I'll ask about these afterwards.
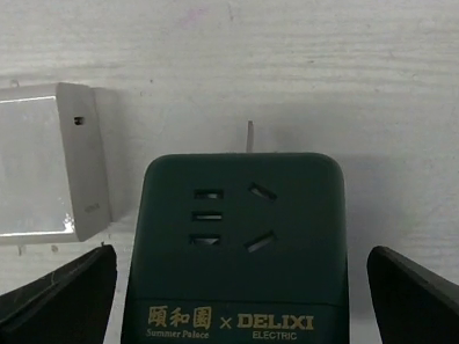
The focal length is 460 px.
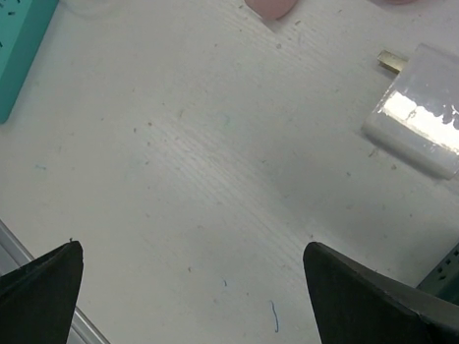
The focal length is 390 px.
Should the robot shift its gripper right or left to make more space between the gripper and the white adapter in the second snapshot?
left
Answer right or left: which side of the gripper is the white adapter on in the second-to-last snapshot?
left
